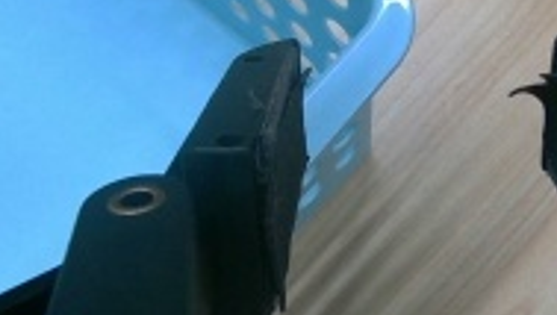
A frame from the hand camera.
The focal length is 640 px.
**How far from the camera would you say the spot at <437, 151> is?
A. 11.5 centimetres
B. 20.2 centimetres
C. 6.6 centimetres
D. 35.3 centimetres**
B

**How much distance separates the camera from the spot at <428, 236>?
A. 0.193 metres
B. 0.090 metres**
A

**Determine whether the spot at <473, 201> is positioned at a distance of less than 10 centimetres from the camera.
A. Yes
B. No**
B

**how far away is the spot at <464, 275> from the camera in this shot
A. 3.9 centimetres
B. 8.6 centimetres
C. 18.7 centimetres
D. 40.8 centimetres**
C

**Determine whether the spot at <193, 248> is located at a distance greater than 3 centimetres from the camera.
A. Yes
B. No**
A

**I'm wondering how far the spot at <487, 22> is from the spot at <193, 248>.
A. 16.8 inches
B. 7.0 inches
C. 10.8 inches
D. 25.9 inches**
B

